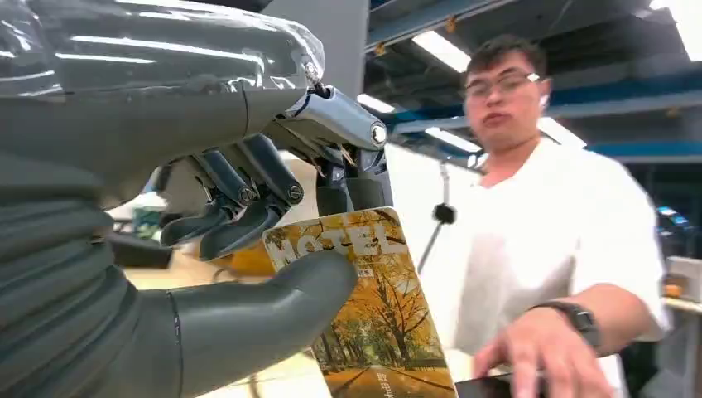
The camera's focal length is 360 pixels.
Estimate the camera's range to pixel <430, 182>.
Approximately 0.431 m.
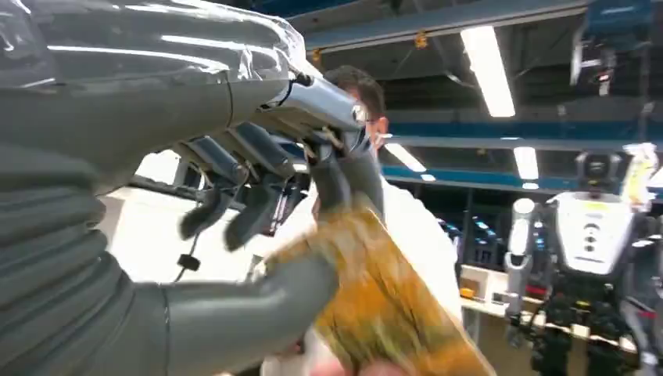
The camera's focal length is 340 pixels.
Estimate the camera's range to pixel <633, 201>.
Approximately 1.412 m.
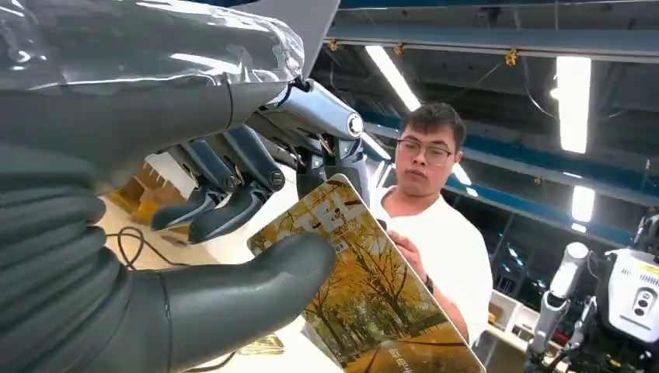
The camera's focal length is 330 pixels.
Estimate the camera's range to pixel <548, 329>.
Approximately 1.577 m.
